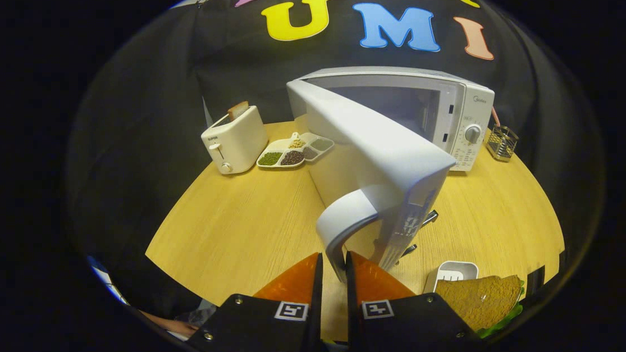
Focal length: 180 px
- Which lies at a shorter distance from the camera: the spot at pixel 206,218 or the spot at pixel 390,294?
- the spot at pixel 390,294
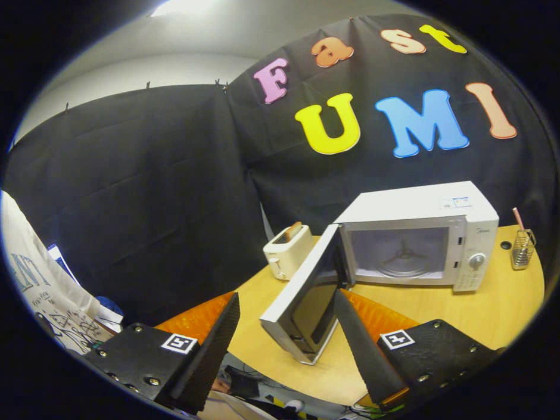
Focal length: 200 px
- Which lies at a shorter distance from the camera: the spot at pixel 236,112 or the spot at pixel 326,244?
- the spot at pixel 326,244
